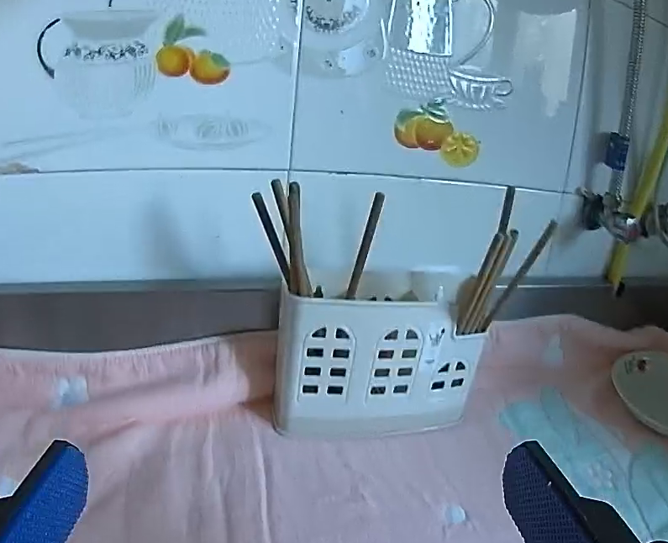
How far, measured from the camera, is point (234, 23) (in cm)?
40.9

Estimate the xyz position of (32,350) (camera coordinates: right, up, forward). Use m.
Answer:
(-0.291, -0.073, 0.436)

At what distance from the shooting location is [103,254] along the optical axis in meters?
0.454

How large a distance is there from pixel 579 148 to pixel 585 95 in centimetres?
6.4

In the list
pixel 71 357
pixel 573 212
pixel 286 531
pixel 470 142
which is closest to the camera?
pixel 286 531

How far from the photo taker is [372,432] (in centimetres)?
47.4

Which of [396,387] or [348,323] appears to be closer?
[348,323]

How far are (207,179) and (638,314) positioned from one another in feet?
1.997

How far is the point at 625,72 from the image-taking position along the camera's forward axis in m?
0.536

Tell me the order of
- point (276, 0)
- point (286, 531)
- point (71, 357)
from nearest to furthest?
point (286, 531), point (276, 0), point (71, 357)

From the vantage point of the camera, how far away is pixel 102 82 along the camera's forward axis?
0.395m

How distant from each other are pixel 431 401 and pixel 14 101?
0.475 meters

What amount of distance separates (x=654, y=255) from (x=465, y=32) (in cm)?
44.6

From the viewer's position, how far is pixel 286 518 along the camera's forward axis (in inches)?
14.38

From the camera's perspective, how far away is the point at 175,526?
338 millimetres

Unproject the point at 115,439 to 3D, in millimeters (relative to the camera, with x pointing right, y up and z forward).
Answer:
(-191, -147, 410)

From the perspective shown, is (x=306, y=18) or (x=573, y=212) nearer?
(x=306, y=18)

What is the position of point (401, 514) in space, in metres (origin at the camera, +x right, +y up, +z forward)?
(0.057, -0.195, 0.384)

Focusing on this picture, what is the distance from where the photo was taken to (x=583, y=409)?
551mm

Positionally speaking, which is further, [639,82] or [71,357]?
[639,82]

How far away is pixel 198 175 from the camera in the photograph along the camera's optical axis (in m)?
0.453

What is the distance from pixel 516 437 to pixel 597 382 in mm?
179

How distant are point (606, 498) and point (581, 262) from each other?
316mm
